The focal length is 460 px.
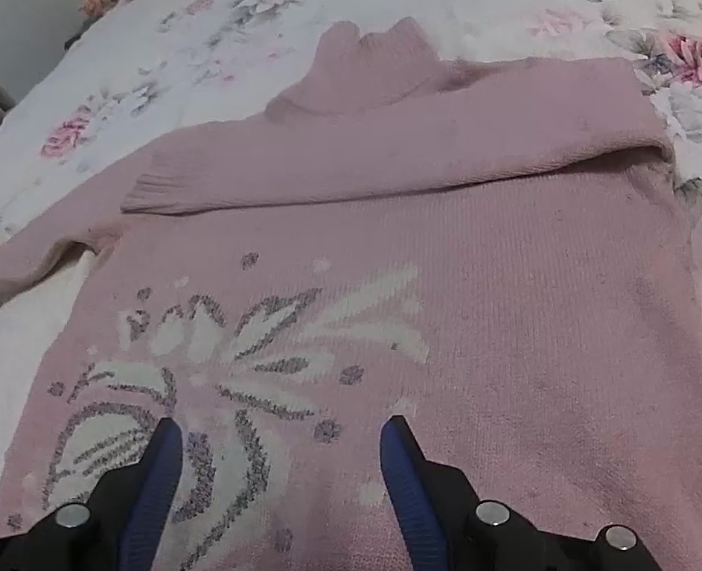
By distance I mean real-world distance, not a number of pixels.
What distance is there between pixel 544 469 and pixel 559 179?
18.0cm

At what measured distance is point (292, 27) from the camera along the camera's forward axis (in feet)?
1.885

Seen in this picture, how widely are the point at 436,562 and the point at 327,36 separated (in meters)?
0.557

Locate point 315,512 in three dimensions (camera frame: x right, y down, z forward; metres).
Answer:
(-0.014, 0.103, 0.189)

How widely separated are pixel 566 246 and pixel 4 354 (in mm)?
437

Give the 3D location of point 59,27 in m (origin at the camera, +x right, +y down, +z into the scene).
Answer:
(-1.185, -1.142, 1.418)

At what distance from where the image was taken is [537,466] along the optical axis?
17.3 cm

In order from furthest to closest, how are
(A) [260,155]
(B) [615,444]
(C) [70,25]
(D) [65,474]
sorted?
(C) [70,25] > (A) [260,155] > (D) [65,474] > (B) [615,444]

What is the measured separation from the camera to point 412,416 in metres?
0.206

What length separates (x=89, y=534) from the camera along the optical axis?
63 millimetres

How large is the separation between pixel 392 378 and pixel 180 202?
0.253 meters

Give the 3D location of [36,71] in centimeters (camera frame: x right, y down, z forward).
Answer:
(-119.6, -88.2, 133.3)

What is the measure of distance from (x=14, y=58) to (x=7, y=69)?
6.7 cm

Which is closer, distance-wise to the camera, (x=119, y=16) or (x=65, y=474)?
(x=65, y=474)

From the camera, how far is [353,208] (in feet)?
1.024

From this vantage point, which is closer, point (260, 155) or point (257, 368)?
point (257, 368)

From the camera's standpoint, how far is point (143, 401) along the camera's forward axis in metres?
0.249

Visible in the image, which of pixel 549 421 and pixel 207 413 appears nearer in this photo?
pixel 549 421

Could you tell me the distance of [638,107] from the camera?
0.280m

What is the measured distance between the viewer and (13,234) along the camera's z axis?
427 millimetres

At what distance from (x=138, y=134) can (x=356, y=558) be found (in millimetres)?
512

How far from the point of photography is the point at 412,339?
232mm

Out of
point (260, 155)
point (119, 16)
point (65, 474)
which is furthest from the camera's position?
point (119, 16)
